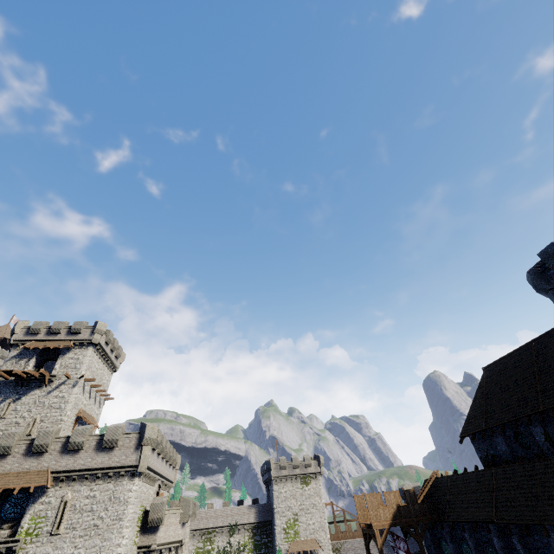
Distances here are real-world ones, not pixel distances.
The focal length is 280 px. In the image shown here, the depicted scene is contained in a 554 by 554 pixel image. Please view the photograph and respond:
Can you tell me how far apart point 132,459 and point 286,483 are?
127 feet

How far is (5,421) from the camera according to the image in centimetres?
3177

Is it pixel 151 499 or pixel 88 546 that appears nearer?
pixel 88 546

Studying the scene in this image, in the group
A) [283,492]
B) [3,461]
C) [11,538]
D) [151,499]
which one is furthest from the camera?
[283,492]

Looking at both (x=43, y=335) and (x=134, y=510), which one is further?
(x=43, y=335)

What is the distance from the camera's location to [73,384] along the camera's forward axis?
35188mm

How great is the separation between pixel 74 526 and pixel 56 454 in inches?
244

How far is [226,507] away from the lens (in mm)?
51938

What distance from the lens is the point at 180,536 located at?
28359 mm

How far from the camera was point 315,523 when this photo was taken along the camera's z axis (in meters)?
50.4

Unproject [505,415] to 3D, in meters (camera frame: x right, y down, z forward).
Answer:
(19.20, 11.58, 23.23)

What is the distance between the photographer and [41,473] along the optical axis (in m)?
24.8

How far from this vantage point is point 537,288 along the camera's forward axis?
20.7 meters

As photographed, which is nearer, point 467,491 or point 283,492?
point 467,491

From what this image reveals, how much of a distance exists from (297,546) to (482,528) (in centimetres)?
3910

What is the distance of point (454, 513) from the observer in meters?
24.5

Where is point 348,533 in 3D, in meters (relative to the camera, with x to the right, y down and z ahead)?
(13.31, 47.83, 51.62)

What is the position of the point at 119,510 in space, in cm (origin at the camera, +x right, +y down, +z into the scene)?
(-1383, 2054, 2439)

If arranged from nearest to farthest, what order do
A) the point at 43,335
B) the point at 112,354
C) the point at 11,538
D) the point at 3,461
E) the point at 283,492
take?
the point at 11,538 < the point at 3,461 < the point at 43,335 < the point at 112,354 < the point at 283,492

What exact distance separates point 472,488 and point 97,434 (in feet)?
114

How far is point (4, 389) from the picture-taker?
111ft

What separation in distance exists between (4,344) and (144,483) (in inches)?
2764

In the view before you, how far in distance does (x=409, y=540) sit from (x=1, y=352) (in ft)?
315
